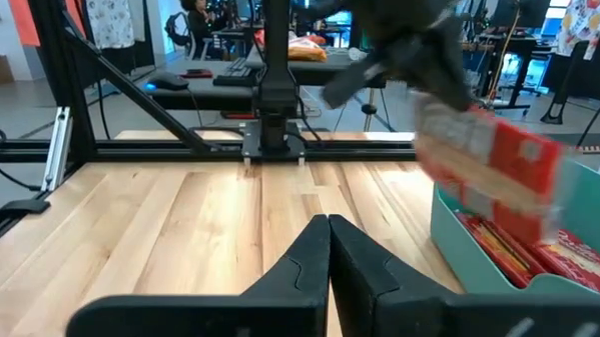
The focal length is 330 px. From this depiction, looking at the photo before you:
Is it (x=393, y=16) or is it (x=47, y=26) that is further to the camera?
(x=47, y=26)

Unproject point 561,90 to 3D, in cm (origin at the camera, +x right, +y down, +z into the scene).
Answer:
(283.8, -84.8, 348.8)

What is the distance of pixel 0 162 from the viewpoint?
0.576m

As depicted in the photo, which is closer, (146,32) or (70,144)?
(70,144)

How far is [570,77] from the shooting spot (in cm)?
343.3

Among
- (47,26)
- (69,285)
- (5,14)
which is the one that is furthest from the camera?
(5,14)

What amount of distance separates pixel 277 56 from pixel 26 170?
0.484 m

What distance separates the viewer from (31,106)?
325.8 cm

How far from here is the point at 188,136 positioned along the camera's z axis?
0.618 m

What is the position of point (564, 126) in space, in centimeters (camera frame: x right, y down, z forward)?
(278.4, -44.2, 337.9)

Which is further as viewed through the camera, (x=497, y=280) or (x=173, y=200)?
(x=173, y=200)

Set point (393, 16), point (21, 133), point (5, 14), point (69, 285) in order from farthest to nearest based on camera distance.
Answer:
point (5, 14)
point (21, 133)
point (69, 285)
point (393, 16)

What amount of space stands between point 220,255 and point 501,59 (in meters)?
4.081

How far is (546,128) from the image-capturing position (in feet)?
10.839

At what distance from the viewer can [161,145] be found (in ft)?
2.139

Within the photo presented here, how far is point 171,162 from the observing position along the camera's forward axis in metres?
0.622

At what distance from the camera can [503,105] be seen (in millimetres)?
3701

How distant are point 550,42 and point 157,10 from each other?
15.214 ft

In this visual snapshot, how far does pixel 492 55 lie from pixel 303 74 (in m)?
3.557

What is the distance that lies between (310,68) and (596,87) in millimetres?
4355

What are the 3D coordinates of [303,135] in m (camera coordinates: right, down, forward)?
(0.007, -0.074, 0.735)

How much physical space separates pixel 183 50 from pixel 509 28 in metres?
3.630

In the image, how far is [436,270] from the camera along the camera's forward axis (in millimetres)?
392
